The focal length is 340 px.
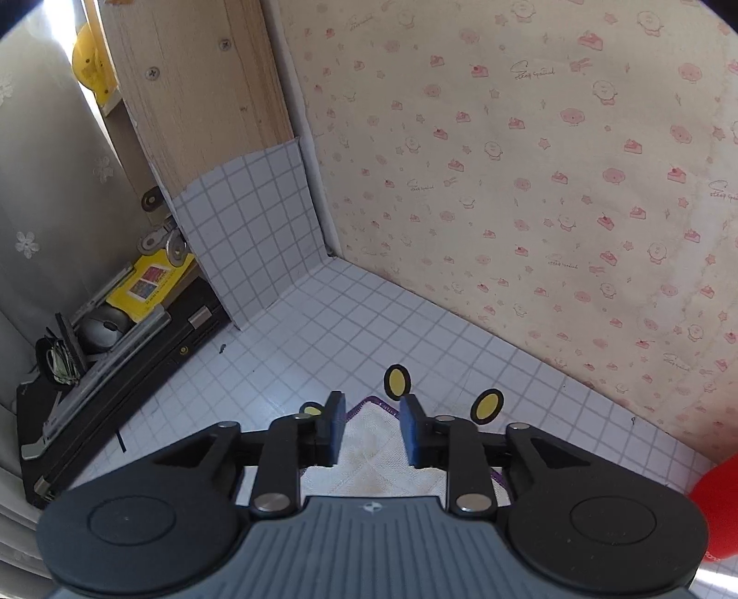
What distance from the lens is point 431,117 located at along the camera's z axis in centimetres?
18.3

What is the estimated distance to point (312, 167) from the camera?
11.91 inches

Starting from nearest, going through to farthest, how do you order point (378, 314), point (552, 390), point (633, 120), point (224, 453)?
1. point (224, 453)
2. point (633, 120)
3. point (552, 390)
4. point (378, 314)

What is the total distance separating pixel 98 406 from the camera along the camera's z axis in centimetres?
24.7

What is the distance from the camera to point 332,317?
12.82 inches

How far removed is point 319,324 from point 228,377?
10.0cm

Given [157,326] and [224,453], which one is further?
[157,326]

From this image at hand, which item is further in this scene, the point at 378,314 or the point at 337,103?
the point at 378,314

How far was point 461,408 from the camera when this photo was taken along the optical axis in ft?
0.812

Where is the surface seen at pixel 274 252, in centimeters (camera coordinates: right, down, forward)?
(-9.6, -6.7, 32.5)

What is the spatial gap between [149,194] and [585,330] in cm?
45.0

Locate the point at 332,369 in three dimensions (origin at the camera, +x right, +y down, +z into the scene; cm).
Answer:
(-3.3, 4.1, 28.7)

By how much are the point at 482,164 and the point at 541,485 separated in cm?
18.3

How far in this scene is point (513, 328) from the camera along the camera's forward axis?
0.879ft

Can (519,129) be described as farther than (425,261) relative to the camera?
No

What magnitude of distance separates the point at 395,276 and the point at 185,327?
0.214 metres

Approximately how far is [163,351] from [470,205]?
29.6 cm

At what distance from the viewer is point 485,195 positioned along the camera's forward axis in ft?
0.664

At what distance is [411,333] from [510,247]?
0.119m

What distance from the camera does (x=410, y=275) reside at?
12.54 inches

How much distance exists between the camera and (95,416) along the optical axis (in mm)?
239

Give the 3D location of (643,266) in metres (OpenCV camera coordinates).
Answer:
(0.153, -0.031, 0.147)

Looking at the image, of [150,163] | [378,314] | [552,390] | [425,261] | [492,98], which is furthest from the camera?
[378,314]
